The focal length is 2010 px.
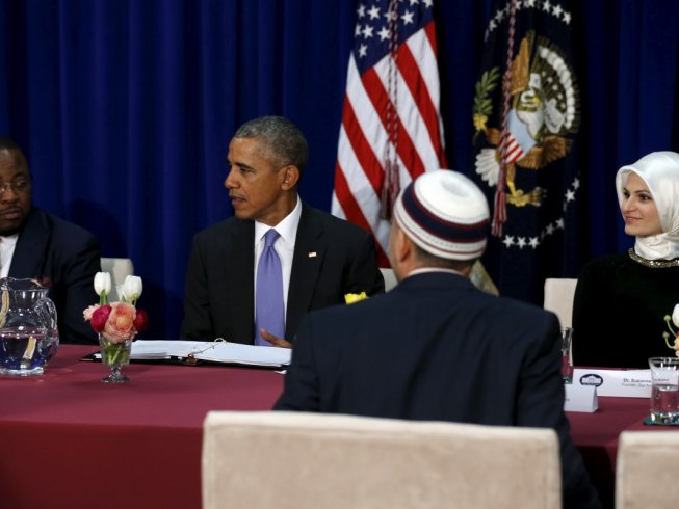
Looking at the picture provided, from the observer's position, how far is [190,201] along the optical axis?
10176 mm

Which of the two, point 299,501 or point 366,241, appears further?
point 366,241

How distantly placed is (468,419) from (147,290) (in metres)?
6.64

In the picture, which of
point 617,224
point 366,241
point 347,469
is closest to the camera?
point 347,469

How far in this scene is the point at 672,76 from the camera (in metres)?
8.78

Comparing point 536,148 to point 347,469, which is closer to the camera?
point 347,469

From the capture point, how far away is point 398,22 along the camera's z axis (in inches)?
366

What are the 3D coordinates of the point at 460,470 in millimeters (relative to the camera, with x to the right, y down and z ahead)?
(185, 331, 3077)

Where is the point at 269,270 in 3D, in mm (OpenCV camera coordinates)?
(-262, 61, 7557)

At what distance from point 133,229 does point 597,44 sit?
262 centimetres

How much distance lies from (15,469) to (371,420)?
6.25 ft

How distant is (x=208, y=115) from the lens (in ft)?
32.6

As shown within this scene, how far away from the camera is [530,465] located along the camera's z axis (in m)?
3.06

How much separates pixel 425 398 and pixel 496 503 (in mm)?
730

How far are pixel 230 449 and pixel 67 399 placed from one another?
6.73 feet

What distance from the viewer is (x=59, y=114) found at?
10.4m

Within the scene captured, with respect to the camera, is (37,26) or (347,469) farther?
(37,26)

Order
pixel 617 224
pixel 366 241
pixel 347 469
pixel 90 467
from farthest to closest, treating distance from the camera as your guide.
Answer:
pixel 617 224 → pixel 366 241 → pixel 90 467 → pixel 347 469

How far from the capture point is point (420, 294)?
3901 mm

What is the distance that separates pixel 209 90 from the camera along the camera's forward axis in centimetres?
993

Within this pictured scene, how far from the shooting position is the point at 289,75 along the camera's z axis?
975cm

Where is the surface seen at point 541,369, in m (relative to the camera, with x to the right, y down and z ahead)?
(0.38, 0.22, 3.83)

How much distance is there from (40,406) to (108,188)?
5.39 m
